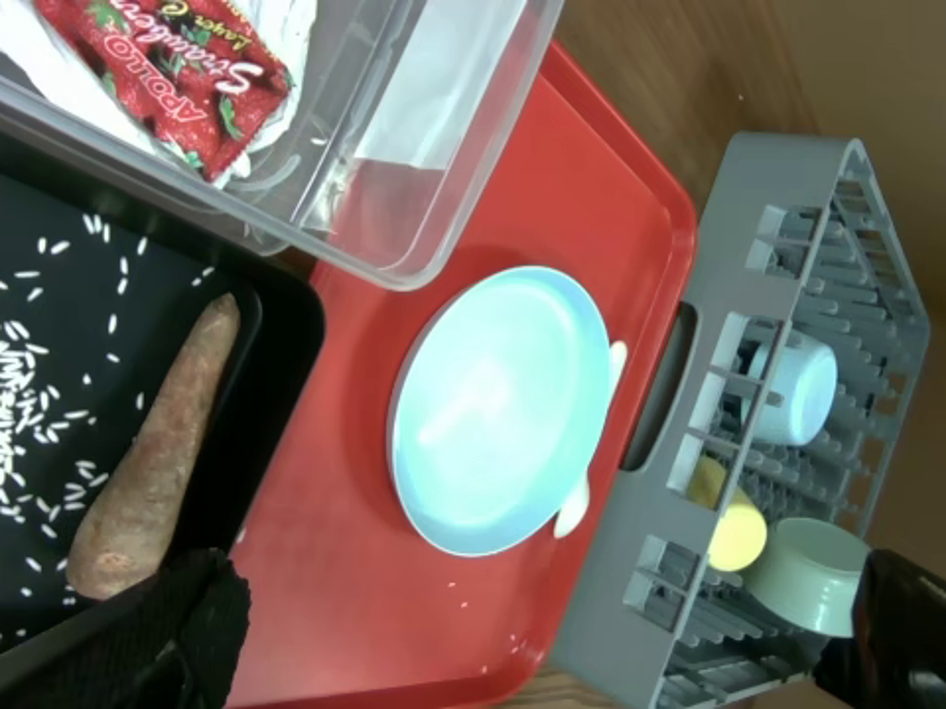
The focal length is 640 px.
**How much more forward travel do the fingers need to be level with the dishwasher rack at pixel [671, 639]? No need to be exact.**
approx. 0.26 meters

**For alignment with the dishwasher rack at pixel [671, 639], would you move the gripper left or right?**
right

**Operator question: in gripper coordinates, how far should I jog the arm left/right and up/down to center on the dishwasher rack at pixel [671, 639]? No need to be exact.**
right by 0.09 meters / down by 0.32 meters

